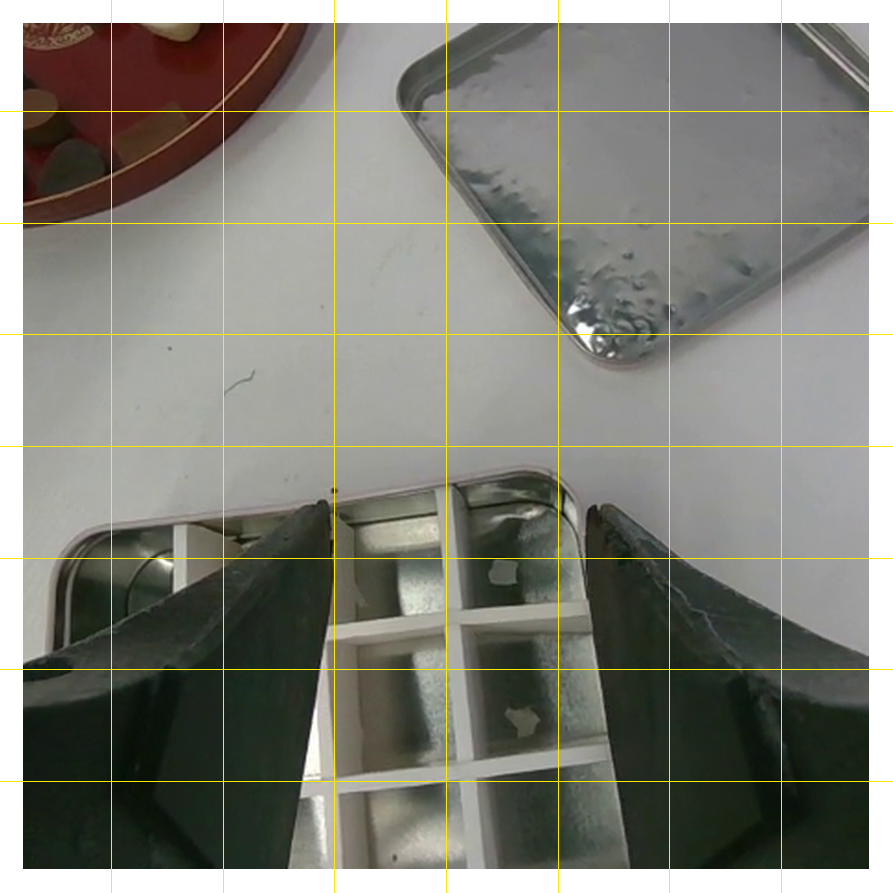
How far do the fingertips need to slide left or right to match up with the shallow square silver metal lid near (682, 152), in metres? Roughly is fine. right 0.10
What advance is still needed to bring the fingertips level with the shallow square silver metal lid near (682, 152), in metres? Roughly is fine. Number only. 0.24
